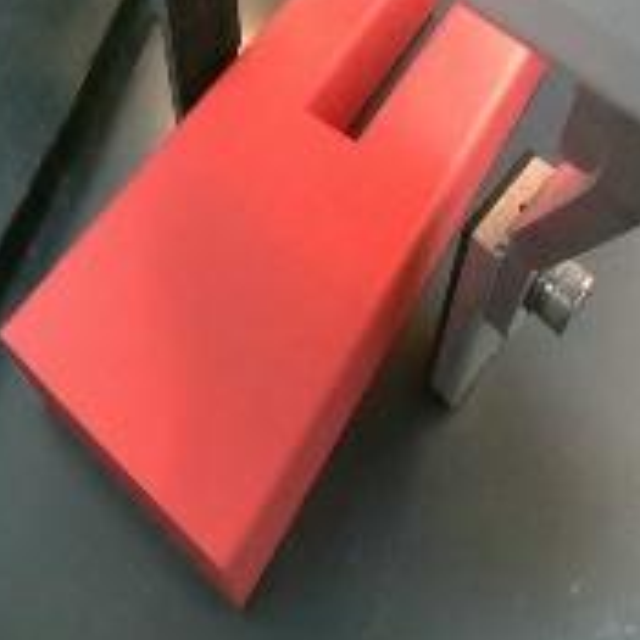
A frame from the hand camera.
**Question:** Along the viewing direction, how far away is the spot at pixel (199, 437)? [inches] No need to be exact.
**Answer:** That's 5in.

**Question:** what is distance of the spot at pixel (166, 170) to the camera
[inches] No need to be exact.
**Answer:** It's 6in away.

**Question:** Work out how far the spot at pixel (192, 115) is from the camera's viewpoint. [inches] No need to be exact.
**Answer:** It's 6in away.

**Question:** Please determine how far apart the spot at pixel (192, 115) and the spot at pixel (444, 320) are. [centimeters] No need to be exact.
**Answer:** Somewhere around 8cm.

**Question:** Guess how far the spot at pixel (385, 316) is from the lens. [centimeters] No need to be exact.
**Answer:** Looks like 13cm.

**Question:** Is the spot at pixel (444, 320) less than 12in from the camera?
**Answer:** yes

